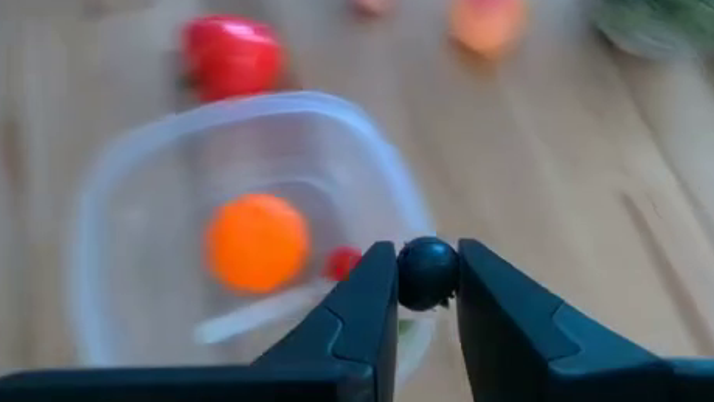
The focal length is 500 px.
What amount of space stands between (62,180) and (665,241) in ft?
1.245

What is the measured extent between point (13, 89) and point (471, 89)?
0.988ft

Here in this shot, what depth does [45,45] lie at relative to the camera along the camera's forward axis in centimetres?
34.2

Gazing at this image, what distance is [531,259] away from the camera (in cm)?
31.0

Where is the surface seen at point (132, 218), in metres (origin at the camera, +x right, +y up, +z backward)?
(-0.131, -0.010, -0.303)

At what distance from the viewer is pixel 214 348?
279 mm

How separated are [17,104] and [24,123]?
0.049 feet

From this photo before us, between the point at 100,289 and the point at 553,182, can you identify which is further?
the point at 553,182

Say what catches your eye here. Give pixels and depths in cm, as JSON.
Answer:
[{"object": "small dark berry", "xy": [424, 269], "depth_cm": 9.8}]

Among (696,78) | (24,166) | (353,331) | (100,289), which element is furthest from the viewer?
(696,78)

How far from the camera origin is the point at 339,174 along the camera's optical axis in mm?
320

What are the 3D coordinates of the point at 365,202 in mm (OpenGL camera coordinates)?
(6, -1, -315)

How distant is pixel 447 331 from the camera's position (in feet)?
0.946

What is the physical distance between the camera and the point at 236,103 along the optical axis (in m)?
0.296

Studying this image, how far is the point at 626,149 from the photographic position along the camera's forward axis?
34.1 cm

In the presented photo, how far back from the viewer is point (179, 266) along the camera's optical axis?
0.295 m

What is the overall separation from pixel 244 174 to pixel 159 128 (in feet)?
0.186

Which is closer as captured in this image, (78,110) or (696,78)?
(78,110)
